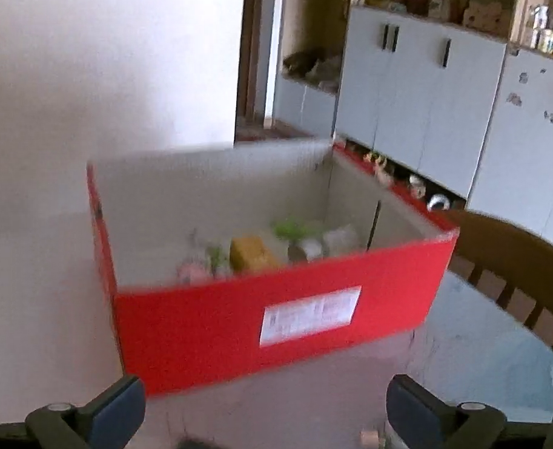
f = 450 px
<question>what is the distance from camera to point column 331, row 6 minus the distance to point column 230, row 292
In meters, please.</question>
<answer>2.590 m.</answer>
<question>How much distance lies between point column 345, row 428 and point column 526, row 56, point to point? In meters, please.</question>
<answer>1.910 m.</answer>
<question>Now determine: point column 397, row 305 or point column 509, row 173, which is farther from the camera?</question>
<answer>Point column 509, row 173.</answer>
<question>For this photo, is point column 526, row 56 or point column 145, row 106 closer to the camera?</question>
<answer>Point column 145, row 106.</answer>
<question>Need depth of point column 345, row 428 from the camera. In meters, please.</question>
<answer>0.309 m.</answer>
<question>How far does point column 331, row 6 sit from point column 397, row 305? In meters, please.</question>
<answer>2.971 m.</answer>
